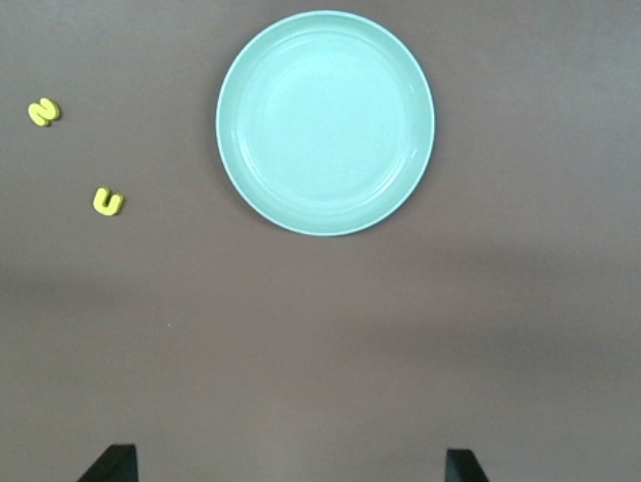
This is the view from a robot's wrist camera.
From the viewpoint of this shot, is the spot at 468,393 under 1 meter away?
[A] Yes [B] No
A
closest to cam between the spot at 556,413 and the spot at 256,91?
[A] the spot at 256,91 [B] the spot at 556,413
A
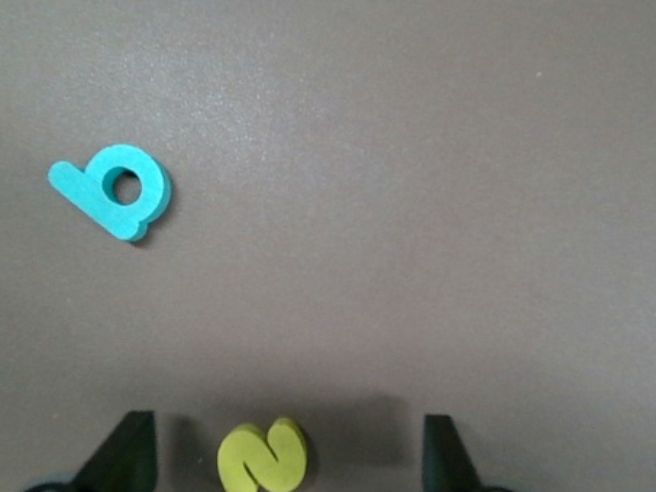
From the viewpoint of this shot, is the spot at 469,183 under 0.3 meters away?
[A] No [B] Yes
B
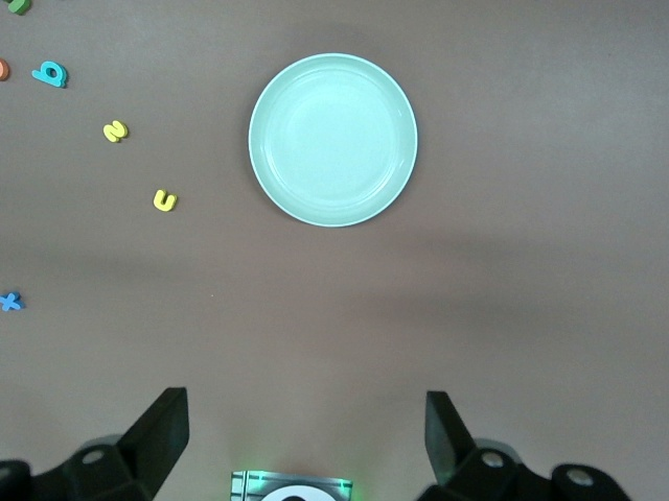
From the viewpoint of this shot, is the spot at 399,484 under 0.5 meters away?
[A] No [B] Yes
A
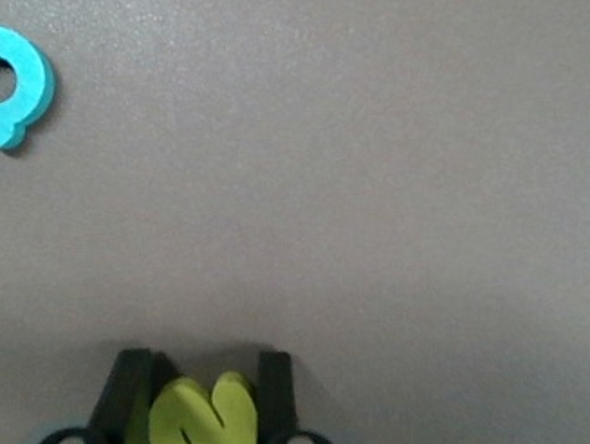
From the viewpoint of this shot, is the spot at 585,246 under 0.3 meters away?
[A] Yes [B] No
A
